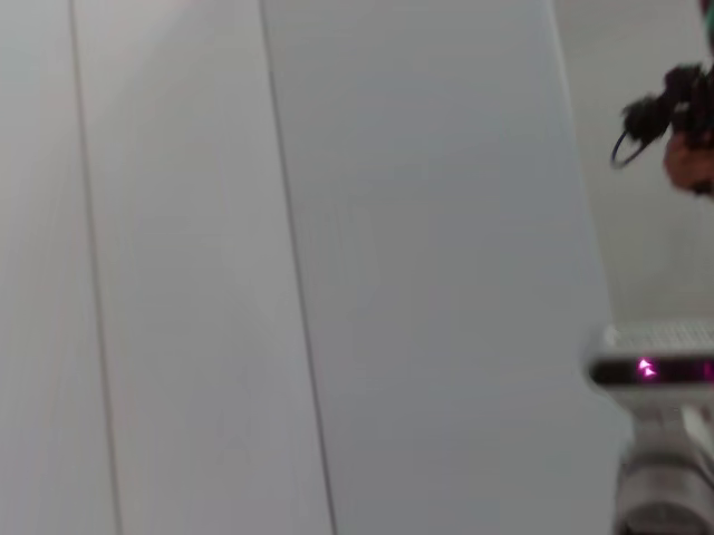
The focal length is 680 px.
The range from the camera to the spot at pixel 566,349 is 852 millimeters.
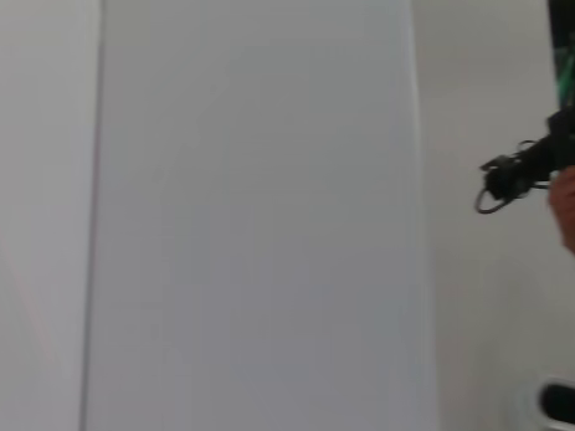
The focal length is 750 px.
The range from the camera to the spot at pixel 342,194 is 891 millimeters.
